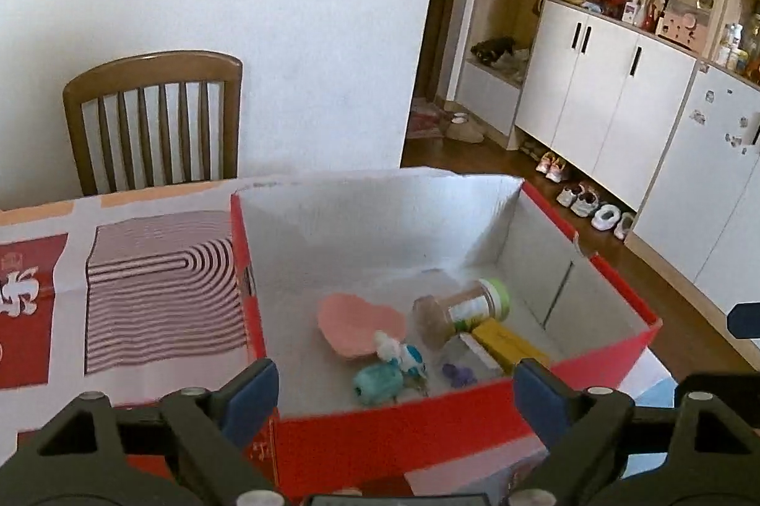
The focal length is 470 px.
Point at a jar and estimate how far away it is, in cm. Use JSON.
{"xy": [440, 318], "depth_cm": 37.3}
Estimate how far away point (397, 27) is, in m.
1.184
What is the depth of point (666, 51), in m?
1.638
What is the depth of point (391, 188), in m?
0.402
